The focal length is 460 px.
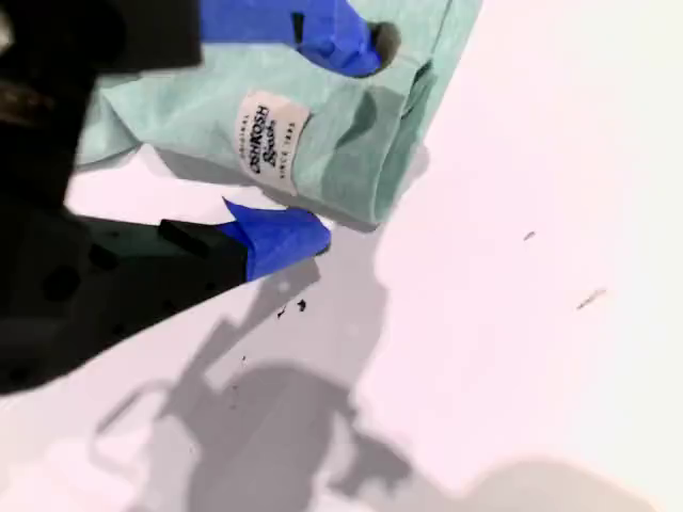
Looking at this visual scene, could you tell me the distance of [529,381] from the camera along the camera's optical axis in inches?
4.14

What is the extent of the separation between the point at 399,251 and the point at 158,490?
0.321 feet

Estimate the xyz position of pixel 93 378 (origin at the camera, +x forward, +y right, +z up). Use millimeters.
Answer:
(151, -87, -46)

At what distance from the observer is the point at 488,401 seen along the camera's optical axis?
0.351ft

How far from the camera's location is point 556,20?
130 mm

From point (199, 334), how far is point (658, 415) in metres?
0.120

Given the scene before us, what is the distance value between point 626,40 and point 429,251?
0.260ft

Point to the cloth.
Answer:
[159,116]

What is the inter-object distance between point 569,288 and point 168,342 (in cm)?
11.7

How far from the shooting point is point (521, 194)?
0.120 m

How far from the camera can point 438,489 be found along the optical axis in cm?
10.5

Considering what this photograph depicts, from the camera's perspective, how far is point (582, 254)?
0.110 meters

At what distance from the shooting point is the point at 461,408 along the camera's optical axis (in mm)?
109

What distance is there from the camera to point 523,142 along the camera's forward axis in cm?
12.4

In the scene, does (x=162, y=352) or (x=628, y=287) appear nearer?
(x=628, y=287)

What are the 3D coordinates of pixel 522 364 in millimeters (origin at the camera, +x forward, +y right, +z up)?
(107, 36, -30)

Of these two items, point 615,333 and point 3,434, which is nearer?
point 615,333
